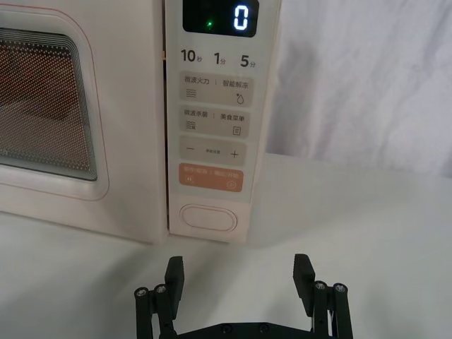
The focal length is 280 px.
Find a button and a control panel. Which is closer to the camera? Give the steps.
Button: at (207, 218), depth ≈ 27.7 cm
Control panel: at (212, 128), depth ≈ 23.1 cm
Comparison: 23.1 < 27.7
Closer to the camera: control panel
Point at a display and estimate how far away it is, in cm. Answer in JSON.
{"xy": [219, 17], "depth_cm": 19.3}
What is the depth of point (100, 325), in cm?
21.6
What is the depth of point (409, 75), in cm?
50.8
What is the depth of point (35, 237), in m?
0.287
